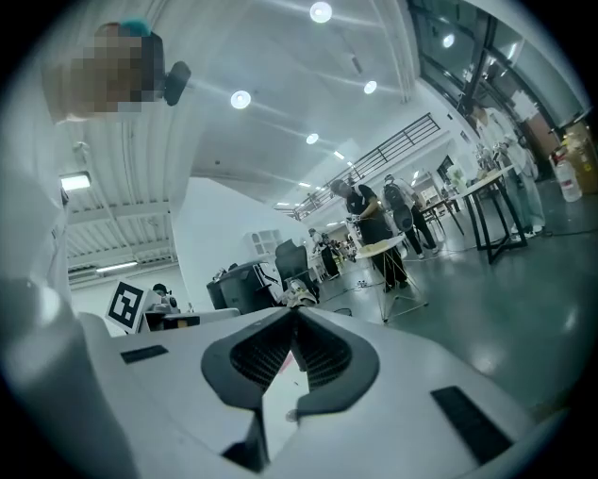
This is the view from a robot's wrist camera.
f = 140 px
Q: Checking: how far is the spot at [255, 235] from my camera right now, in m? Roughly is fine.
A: About 3.50 m
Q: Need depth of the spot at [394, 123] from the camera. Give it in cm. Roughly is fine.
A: About 420 cm
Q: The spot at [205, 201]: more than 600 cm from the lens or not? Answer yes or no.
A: No
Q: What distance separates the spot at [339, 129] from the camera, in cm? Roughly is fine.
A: About 515 cm
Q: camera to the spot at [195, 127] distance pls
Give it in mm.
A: About 1010 mm
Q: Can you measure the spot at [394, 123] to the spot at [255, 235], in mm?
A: About 6874 mm
